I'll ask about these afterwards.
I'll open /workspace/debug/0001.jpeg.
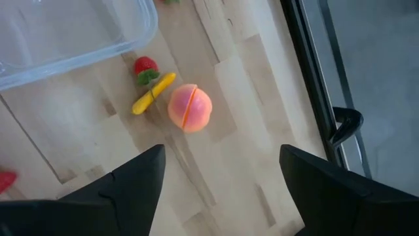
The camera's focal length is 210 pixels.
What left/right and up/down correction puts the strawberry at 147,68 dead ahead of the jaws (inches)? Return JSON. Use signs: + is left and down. {"left_in": 3.1, "down_in": -0.9}
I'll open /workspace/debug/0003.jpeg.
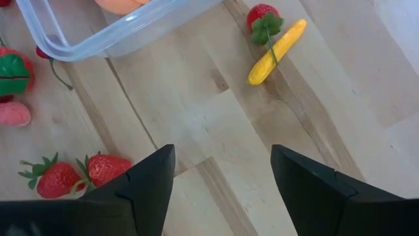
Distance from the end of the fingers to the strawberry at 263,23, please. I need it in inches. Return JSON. {"value_in": 4.5}
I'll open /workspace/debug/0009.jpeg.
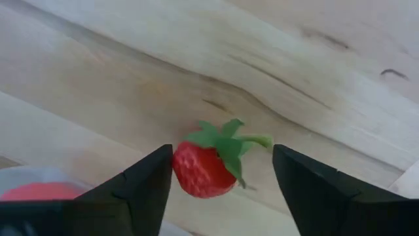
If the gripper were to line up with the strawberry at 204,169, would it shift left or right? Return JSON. {"value": "left"}
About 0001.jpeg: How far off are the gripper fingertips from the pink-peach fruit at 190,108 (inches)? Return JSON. {"value_in": 5.2}
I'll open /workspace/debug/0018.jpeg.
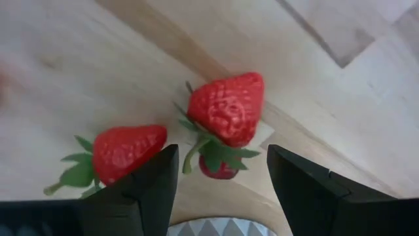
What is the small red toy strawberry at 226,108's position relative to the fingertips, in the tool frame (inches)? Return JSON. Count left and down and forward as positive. {"left_in": 0.2, "down_in": -1.2, "forward_in": -0.8}
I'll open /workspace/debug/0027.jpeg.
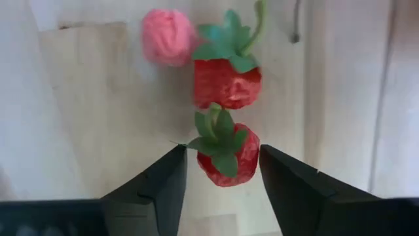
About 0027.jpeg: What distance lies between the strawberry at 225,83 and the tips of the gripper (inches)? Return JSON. {"value_in": 1.6}
